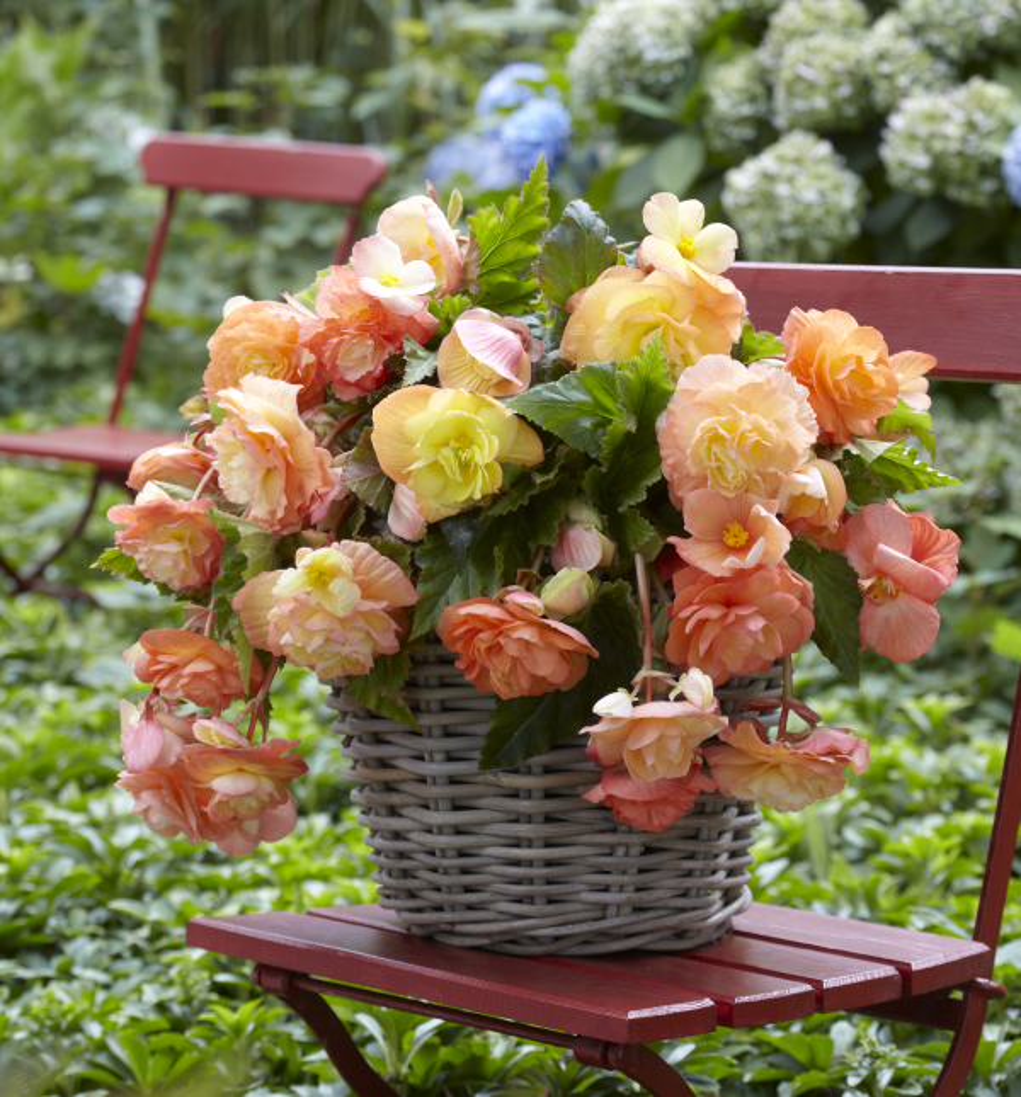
- Between the two, the chair seat near (616,985) and the wicker basket near (531,834), which is the larger?
- the chair seat
